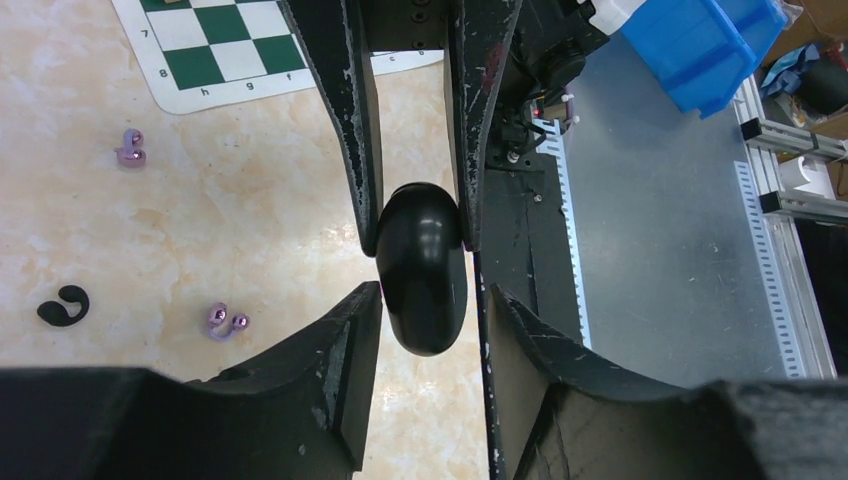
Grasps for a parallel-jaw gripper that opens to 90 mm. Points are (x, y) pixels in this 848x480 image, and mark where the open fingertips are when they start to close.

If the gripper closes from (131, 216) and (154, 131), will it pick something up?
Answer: No

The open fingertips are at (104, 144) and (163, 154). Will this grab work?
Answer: Yes

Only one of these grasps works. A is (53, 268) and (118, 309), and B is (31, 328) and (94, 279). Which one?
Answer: B

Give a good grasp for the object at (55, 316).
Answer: [[35, 337], [100, 278]]

